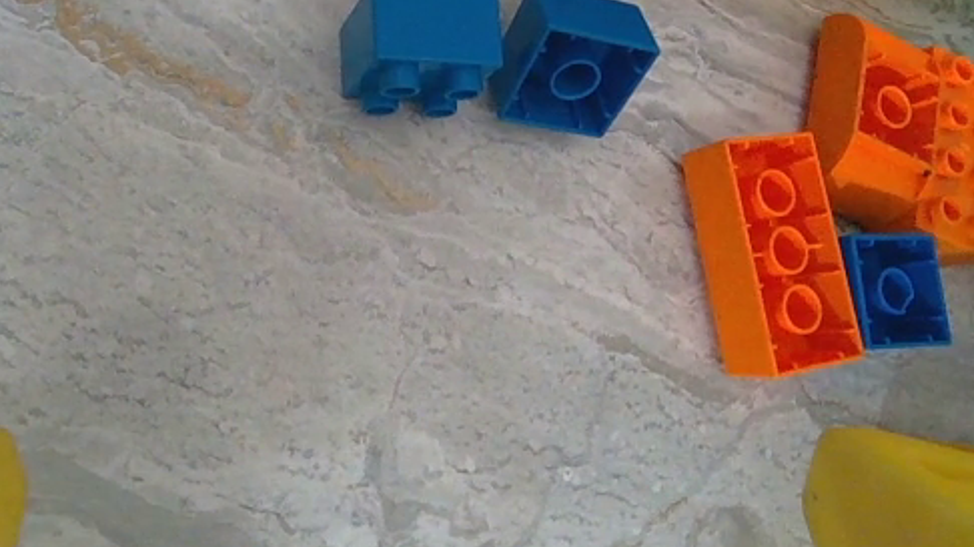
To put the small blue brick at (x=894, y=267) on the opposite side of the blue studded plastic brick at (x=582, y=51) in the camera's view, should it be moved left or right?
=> left
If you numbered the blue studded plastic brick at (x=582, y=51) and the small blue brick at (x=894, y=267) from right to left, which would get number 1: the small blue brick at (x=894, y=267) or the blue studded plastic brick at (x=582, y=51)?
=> the small blue brick
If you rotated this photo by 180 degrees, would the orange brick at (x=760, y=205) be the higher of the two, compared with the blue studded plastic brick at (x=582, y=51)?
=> yes
